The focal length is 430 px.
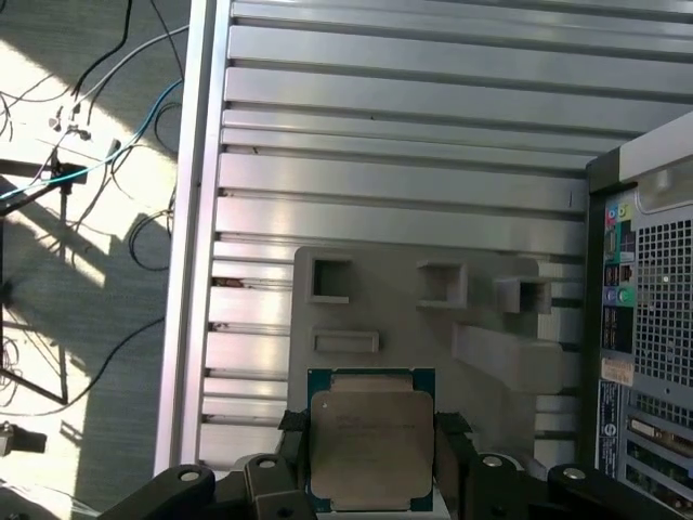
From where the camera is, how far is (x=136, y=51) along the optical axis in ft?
3.88

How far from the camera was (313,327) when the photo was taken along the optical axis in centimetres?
36.5

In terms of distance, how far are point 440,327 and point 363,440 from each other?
242 mm

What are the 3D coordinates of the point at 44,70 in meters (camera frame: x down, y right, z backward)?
(-0.537, -0.834, -1.170)

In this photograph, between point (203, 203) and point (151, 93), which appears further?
point (151, 93)

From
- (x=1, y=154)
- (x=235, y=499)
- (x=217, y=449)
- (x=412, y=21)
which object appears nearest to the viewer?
(x=235, y=499)

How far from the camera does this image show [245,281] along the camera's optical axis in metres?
0.37

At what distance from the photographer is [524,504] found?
0.295 ft

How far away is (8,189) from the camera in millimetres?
1121

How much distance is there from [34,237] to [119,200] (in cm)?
25.0

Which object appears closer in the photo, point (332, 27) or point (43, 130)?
point (332, 27)

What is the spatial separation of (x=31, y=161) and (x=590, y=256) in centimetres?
133.0

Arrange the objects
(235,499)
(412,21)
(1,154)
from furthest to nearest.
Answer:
1. (1,154)
2. (412,21)
3. (235,499)

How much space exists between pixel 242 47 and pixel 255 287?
21.6 centimetres

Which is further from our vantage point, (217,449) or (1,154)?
(1,154)

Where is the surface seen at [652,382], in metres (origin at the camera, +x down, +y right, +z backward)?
(0.085, 0.221, -0.306)

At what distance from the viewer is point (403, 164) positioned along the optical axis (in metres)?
0.39

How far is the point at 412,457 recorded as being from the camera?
14.3 centimetres

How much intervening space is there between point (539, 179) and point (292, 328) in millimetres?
259

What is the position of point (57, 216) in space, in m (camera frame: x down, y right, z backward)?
(-0.134, -0.786, -1.154)

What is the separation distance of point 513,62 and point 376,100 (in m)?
0.13

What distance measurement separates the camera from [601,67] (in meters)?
0.39

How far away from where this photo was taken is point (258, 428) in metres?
0.37
